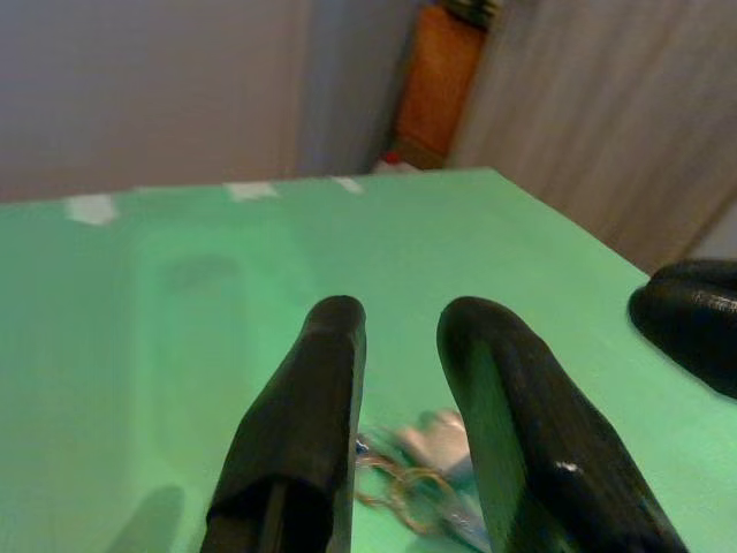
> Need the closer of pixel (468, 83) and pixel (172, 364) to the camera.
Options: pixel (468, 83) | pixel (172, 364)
pixel (172, 364)
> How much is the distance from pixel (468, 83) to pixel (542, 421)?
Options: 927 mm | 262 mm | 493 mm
927 mm
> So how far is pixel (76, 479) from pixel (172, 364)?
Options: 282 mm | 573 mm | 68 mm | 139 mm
68 mm
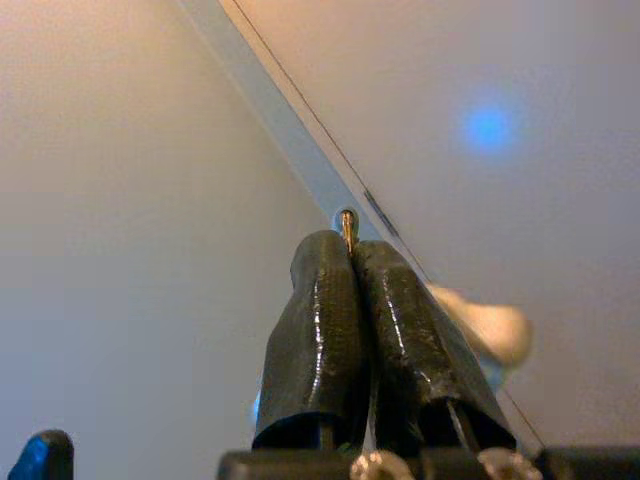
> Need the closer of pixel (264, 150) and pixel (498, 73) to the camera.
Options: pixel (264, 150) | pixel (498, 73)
pixel (498, 73)
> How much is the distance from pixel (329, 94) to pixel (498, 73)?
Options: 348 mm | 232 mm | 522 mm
348 mm
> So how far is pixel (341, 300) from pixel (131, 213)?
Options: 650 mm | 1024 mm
650 mm
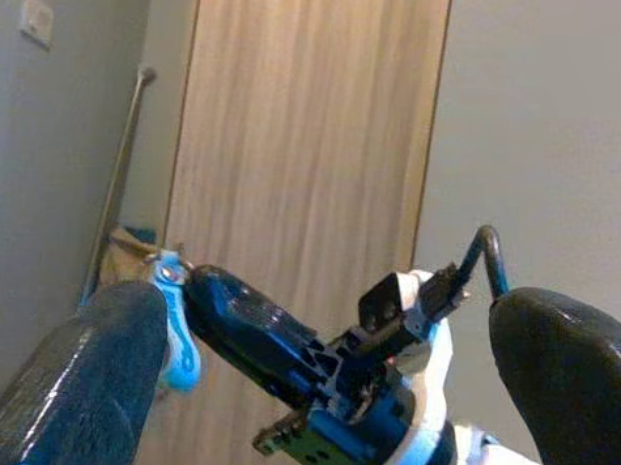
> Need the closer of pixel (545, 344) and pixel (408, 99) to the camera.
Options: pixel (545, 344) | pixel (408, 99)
pixel (545, 344)
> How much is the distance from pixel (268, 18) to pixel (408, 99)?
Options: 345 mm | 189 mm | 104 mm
345 mm
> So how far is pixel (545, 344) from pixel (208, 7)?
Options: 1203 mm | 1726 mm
1203 mm
